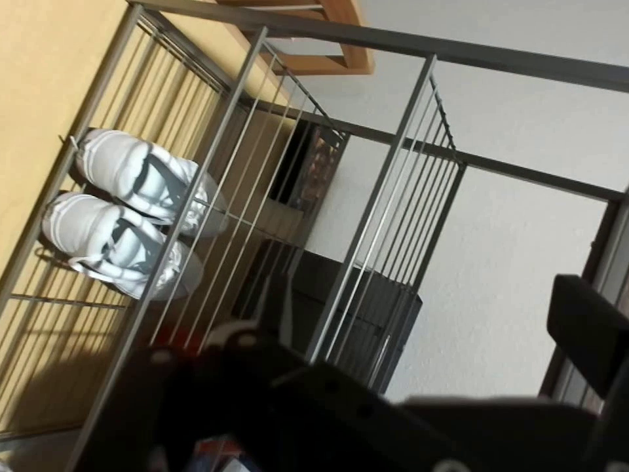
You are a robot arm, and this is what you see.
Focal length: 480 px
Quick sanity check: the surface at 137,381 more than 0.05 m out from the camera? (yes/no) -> yes
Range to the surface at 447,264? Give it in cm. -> The depth is 105.3 cm.
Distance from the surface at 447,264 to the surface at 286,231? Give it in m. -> Around 0.389 m, point to point.
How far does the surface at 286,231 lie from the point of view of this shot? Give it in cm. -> Somewhere near 117.7 cm.
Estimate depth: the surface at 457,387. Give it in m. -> Maybe 0.977 m.
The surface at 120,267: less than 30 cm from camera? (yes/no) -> no
